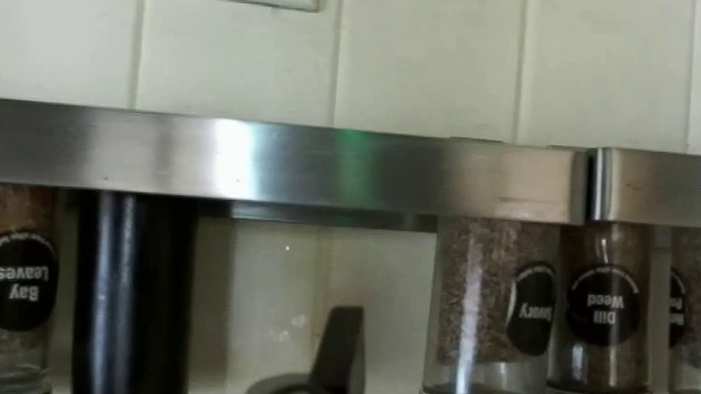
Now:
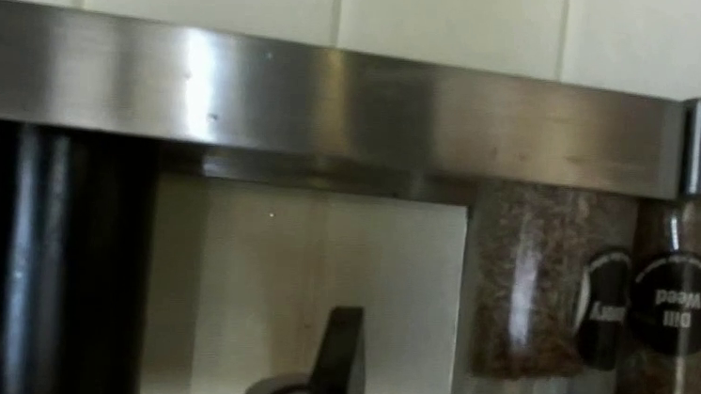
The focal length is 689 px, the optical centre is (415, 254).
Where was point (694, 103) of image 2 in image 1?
[595, 152]
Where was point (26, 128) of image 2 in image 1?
[104, 193]
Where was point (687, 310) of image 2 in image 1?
[613, 310]
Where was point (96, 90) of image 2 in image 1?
[152, 166]
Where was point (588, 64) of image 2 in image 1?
[541, 116]
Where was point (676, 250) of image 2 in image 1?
[604, 263]
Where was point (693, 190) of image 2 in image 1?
[597, 217]
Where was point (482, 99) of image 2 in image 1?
[430, 157]
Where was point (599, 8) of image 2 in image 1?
[547, 68]
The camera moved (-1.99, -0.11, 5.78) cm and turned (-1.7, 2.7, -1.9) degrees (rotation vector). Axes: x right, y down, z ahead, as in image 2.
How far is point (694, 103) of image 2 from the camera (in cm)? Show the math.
In image 1: (595, 152)
Lens distortion: small
With the camera's turn undone = (595, 152) rotated by (1.7, -2.7, 1.9) degrees = (565, 138)
Parallax in x = 565 - 694 = -129 px
Pixels from centre = 565 - 415 = 150 px
Depth = (focal length · move right - pixels from centre · move ahead) / parallax = (689 · (-1.99) - 150 · 5.78) / (-129) = (-1371.11 - 867) / (-129) = -2238.11 / (-129) = 17.3 cm
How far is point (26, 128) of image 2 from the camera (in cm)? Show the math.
In image 1: (104, 193)
Lens distortion: small
With the camera's turn undone = (104, 193) rotated by (1.7, -2.7, 1.9) degrees = (66, 160)
Parallax in x = 66 - 26 = 40 px
Pixels from centre = 66 - 415 = -349 px
Depth = (focal length · move right - pixels from centre · move ahead) / parallax = (689 · (-1.99) - (-349) · 5.78) / 40 = (-1371.11 - (-2017.22)) / 40 = 646.11 / 40 = 16.2 cm
